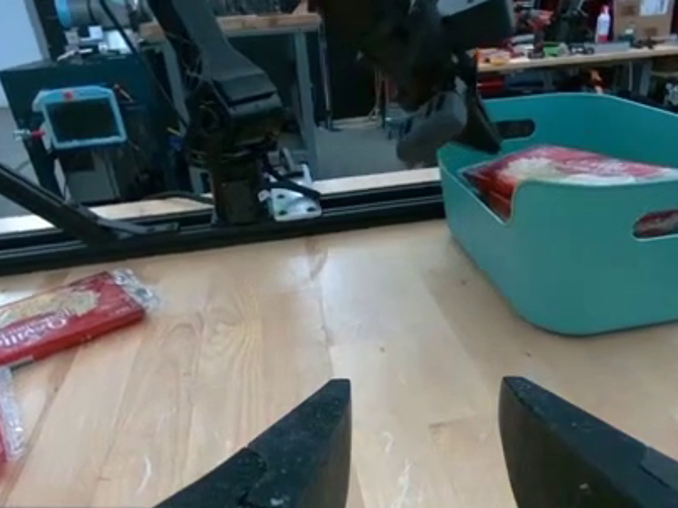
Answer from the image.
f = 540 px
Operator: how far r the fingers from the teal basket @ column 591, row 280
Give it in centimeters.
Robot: ~27.7 cm
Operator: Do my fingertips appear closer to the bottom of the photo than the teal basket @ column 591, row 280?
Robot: yes
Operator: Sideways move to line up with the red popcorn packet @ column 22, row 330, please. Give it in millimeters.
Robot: left: 278 mm
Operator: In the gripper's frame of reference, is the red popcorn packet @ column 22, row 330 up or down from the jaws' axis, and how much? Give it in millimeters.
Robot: down: 107 mm
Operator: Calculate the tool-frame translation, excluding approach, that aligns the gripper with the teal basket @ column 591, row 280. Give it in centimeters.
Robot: right: 13.1 cm and down: 5.2 cm
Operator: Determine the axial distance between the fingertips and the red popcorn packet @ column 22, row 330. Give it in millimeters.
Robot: ~282 mm
